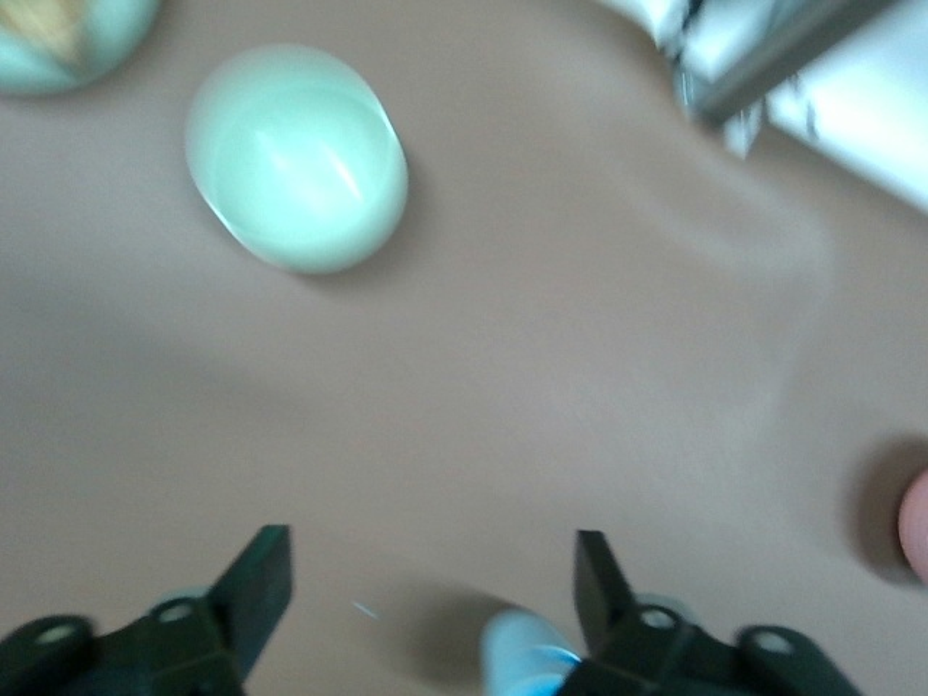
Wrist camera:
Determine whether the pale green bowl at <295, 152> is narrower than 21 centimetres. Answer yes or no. yes
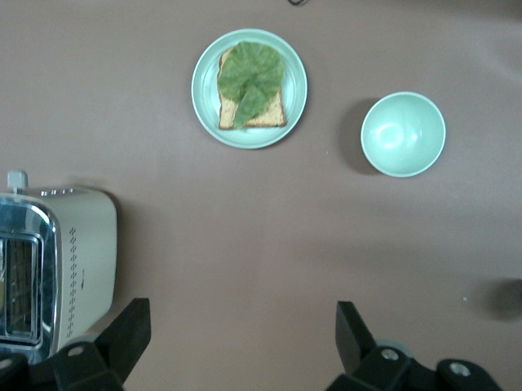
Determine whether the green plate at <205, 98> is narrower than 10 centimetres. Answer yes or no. no
